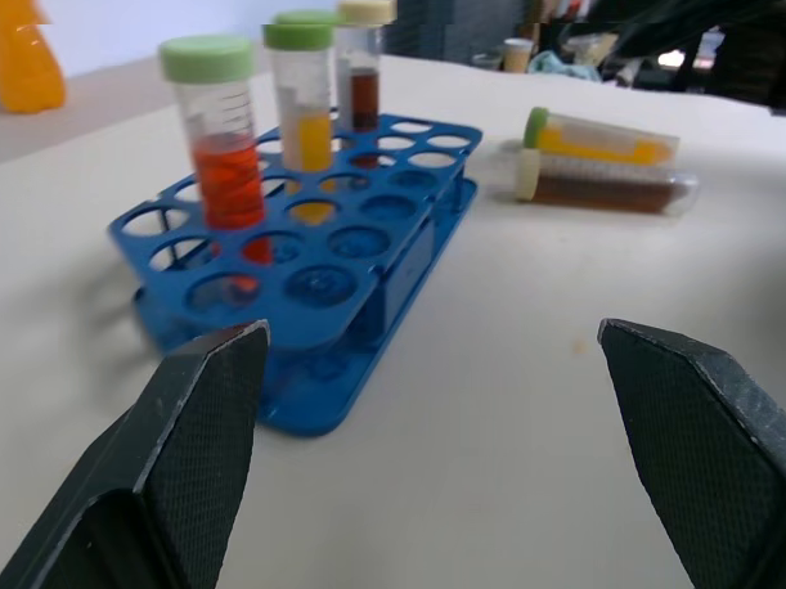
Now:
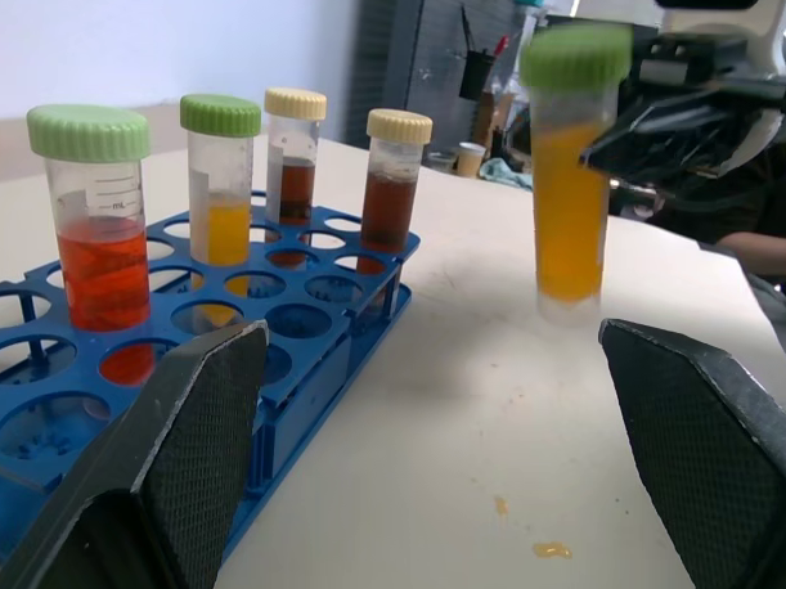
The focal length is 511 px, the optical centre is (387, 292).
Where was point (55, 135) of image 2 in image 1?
[185, 63]
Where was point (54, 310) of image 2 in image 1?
[194, 216]
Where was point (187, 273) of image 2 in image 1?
[284, 181]
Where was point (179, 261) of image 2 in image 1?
[277, 172]
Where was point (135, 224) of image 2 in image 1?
[247, 136]
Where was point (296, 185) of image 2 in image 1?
[364, 95]
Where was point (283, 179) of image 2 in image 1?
[352, 90]
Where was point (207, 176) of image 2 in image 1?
[295, 90]
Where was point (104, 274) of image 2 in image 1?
[230, 180]
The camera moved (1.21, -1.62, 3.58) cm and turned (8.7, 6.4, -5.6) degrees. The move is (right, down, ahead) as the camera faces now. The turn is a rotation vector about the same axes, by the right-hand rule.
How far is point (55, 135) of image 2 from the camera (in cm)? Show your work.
Same point in image 1: (185, 63)
Lens distortion: small
With the camera's turn undone = (185, 63) rotated by (-8.7, -6.4, 5.6) degrees = (150, 122)
Disparity in x = 150 − 55 = 95 px
Pixels from centre = 150 − 387 = -237 px
Depth = (focal length × move right − pixels from centre × move ahead) / disparity = (511 × 1.21 − (-237) × 3.58) / 95 = (618.31 − (-848.46)) / 95 = 1466.77 / 95 = 15.4 cm
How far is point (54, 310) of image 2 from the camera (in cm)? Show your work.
Same point in image 1: (194, 216)
Lens distortion: small
With the camera's turn undone = (194, 216) rotated by (-8.7, -6.4, 5.6) degrees = (134, 270)
Disparity in x = 134 − 54 = 80 px
Pixels from centre = 134 − 387 = -253 px
Depth = (focal length × move right − pixels from centre × move ahead) / disparity = (511 × 1.21 − (-253) × 3.58) / 80 = (618.31 − (-905.74)) / 80 = 1524.05 / 80 = 19.1 cm
